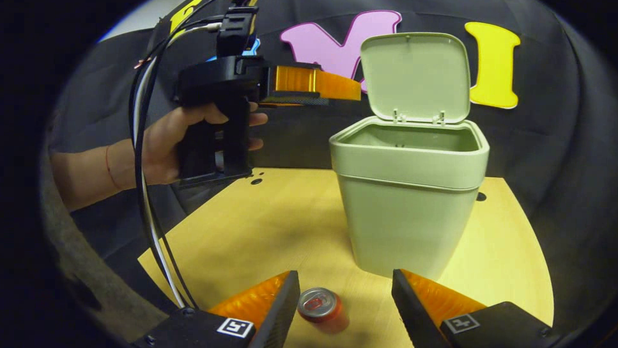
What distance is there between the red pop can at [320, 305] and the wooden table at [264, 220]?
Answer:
around 16.3 in
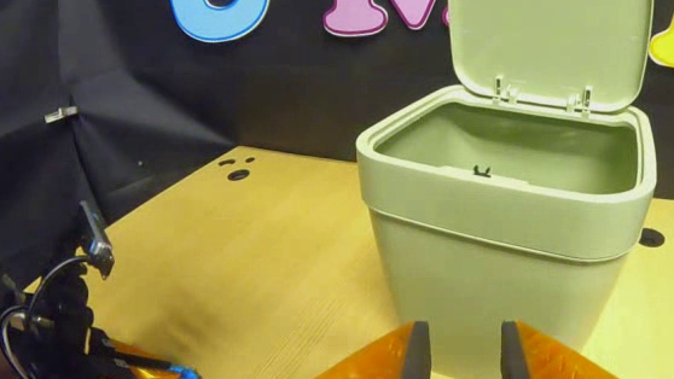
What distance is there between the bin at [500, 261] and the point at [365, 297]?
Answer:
around 12.2 in
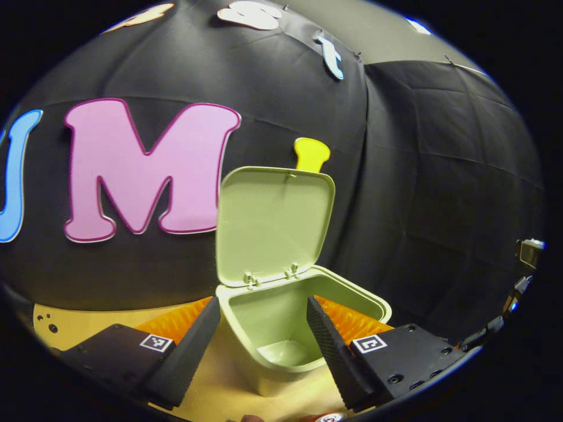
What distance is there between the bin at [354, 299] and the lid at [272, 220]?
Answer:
around 7.9 in
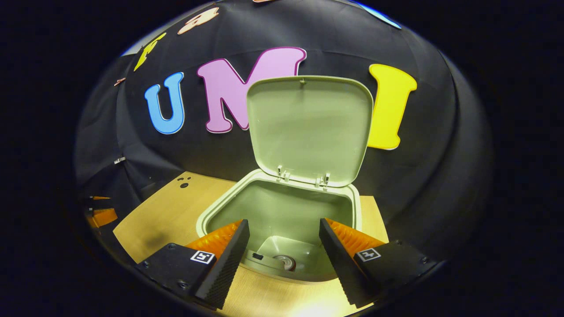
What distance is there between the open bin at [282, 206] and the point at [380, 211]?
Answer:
around 23.0 in
